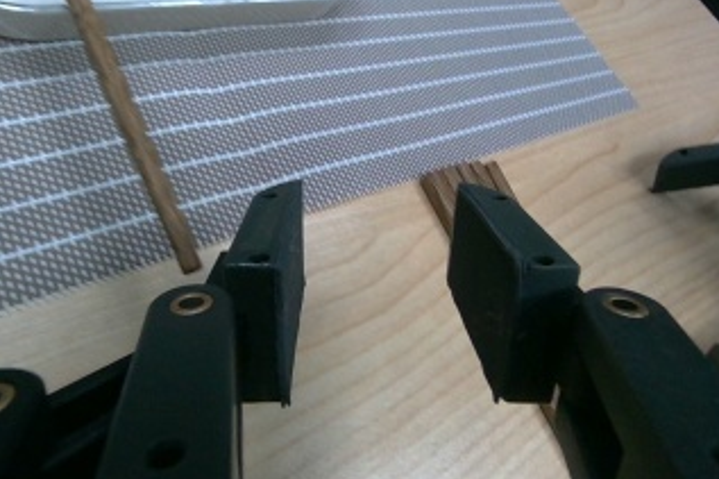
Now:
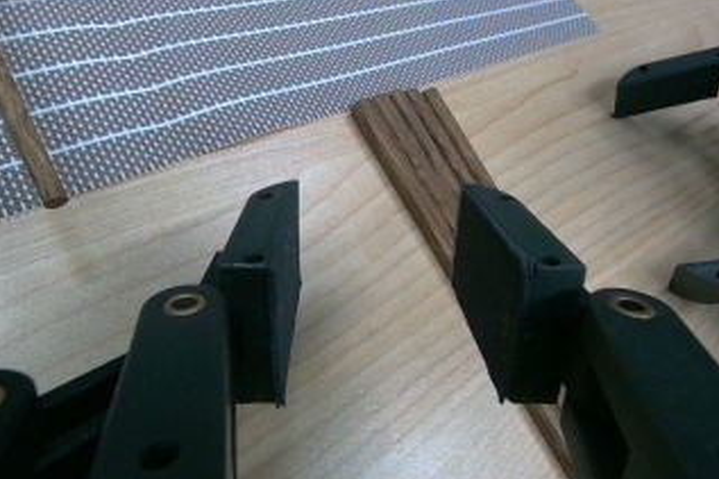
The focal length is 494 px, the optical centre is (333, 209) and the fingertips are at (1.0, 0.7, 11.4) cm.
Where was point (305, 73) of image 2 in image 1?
[379, 142]
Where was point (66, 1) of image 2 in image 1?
[176, 66]
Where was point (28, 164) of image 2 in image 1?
[162, 219]
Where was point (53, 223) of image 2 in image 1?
[167, 278]
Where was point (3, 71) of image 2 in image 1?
[139, 129]
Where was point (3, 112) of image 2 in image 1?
[141, 167]
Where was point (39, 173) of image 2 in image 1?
[171, 229]
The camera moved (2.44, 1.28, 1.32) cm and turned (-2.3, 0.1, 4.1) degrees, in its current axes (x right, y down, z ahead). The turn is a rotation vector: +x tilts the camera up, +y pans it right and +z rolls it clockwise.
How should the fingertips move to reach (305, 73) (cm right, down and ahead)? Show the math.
In image 1: (379, 142)
Lens distortion: small
With the camera's turn undone = (379, 142) rotated by (2.3, -0.1, -4.1) degrees = (373, 119)
Shift in x = 373 − 305 = 68 px
Pixels from centre = 373 − 333 = 40 px
Depth = (focal length × move right − pixels from centre × move ahead) / shift = (494 × 2.44 − 40 × 1.32) / 68 = (1205.36 − 52.8) / 68 = 1152.56 / 68 = 16.9 cm
Right of the camera = (x − centre x) × depth / focal length = (305 − 333) × 16.9 / 494 = -1.0 cm
Down from the camera = (y − centre y) × depth / focal length = (73 − 209) × 16.9 / 494 = -4.7 cm
Offset = (right, down, depth) − fingertips = (-1.0, -4.7, 16.9) − (1.0, 0.7, 11.4) = (-2.0, -5.4, 5.5) cm
If I closed now, would that point be between the fingertips? no
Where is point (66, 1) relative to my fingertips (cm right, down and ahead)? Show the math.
In image 1: (176, 66)
Lens distortion: small
With the camera's turn undone = (176, 66) rotated by (2.3, -0.1, -4.1) degrees = (162, 56)
Shift in x = 162 − 66 = 96 px
Pixels from centre = 162 − 333 = -171 px
Depth = (focal length × move right − pixels from centre × move ahead) / shift = (494 × 2.44 − (-171) × 1.32) / 96 = (1205.36 − (-225.72)) / 96 = 1431.08 / 96 = 14.9 cm
Right of the camera = (x − centre x) × depth / focal length = (66 − 333) × 14.9 / 494 = -8.1 cm
Down from the camera = (y − centre y) × depth / focal length = (1 − 209) × 14.9 / 494 = -6.3 cm
Offset = (right, down, depth) − fingertips = (-8.1, -6.3, 14.9) − (1.0, 0.7, 11.4) = (-9.1, -7.0, 3.5) cm
If I closed now, would that point be between the fingertips? no
